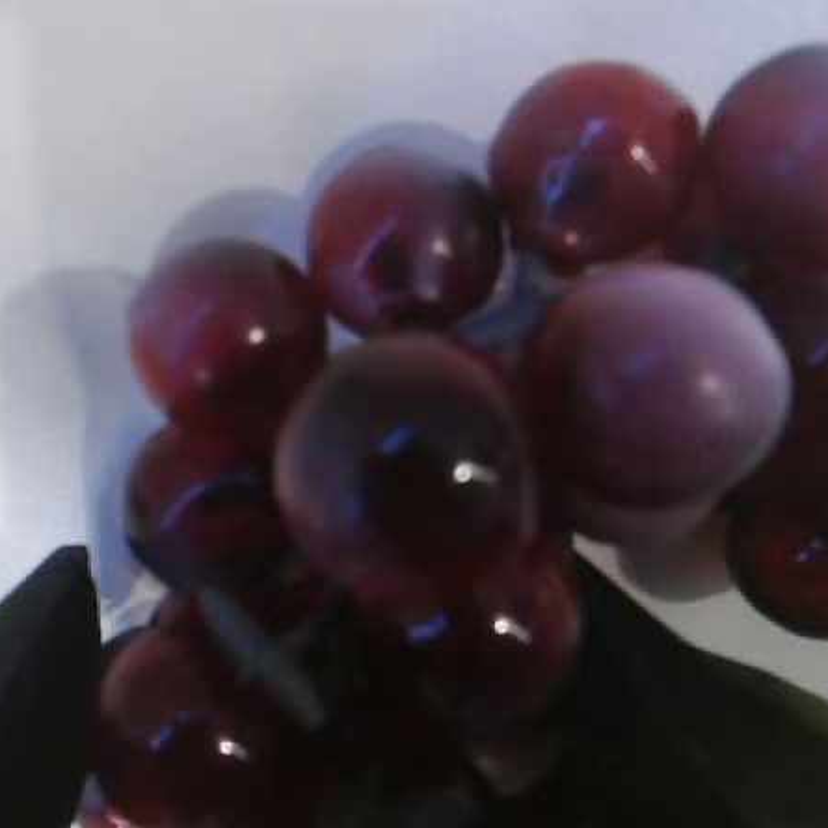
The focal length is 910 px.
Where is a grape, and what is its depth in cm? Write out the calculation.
Pixel: (406, 235)
Edge pixels: (309, 247), (501, 228)
Apparent span = √((501 - 309)² + (247 - 228)²) = 193 px
Physical span ≈ 2.0 cm
Distance = focal length × physical span / apparent span = 910 × 2.0 / 193 = 9.4 cm
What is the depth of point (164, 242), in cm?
10.8
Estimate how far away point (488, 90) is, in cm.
10.1
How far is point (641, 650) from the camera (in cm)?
9.0
